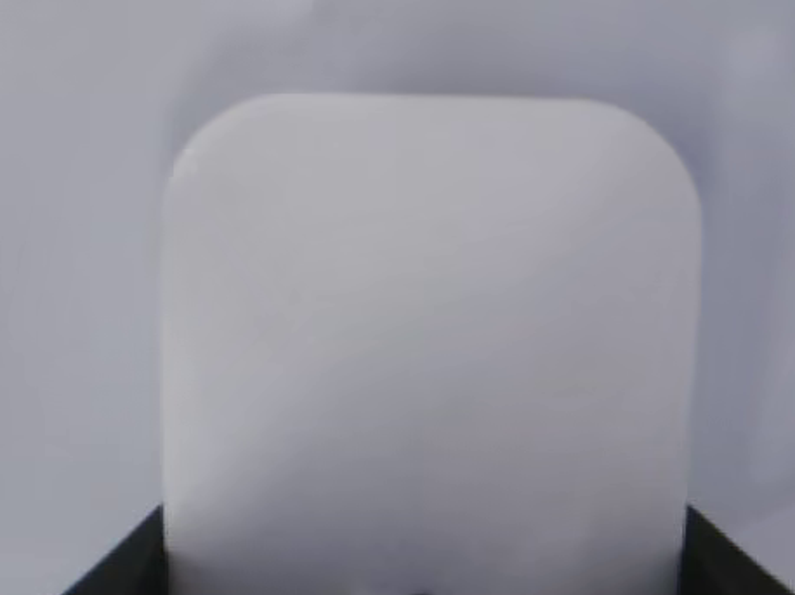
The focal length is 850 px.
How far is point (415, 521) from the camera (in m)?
0.10
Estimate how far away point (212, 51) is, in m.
0.13
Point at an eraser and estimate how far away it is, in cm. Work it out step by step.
Pixel: (426, 328)
Edge pixels: (164, 455), (688, 455)
Size in pixels = 688 − 164 = 524 px
Physical size ≈ 6.4 cm
Depth = focal length × physical size / size in pixels = 850 × 6.4 / 524 = 10.4 cm
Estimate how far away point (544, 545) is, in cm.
10.5
